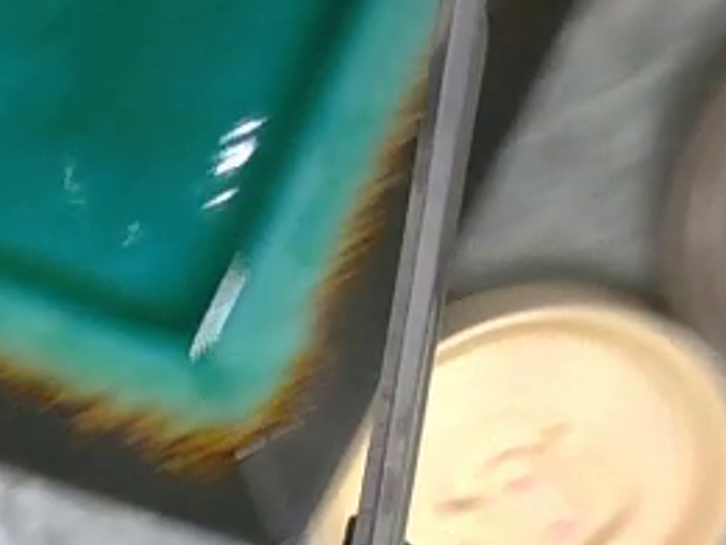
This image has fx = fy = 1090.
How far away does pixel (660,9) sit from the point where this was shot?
27.8 cm.
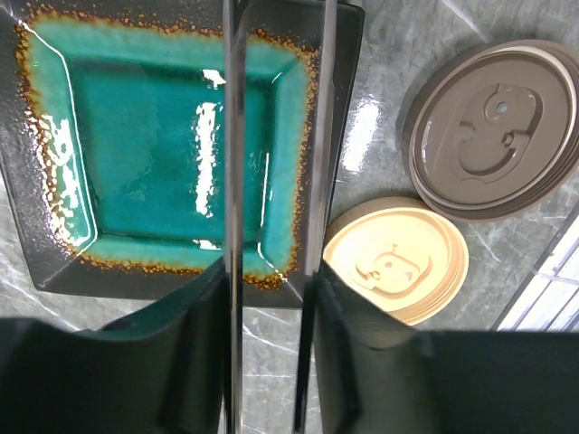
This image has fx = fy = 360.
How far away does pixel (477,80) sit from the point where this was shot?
21.5 cm.
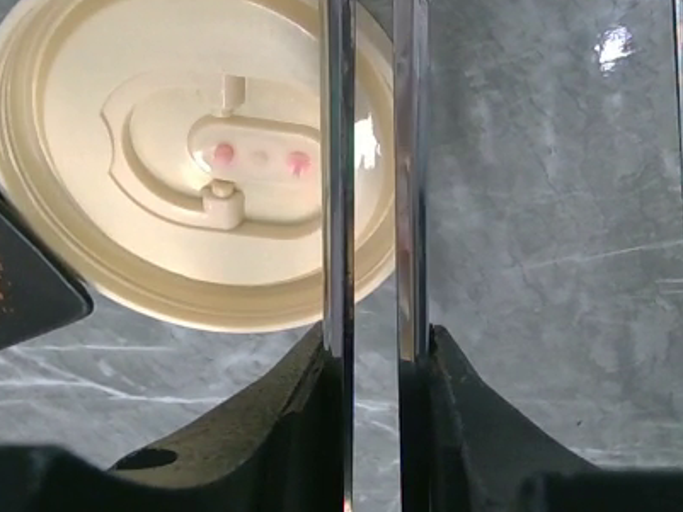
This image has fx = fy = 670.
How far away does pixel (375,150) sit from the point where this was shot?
18.8 cm.
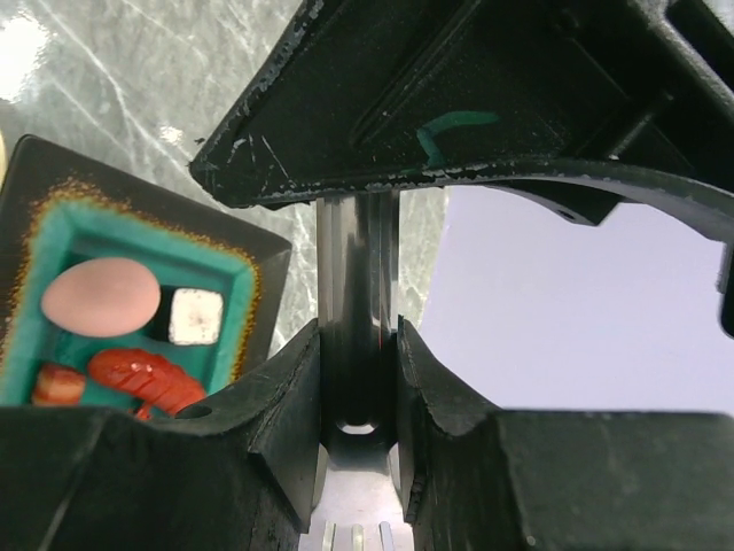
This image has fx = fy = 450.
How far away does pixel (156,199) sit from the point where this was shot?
29.7 cm.
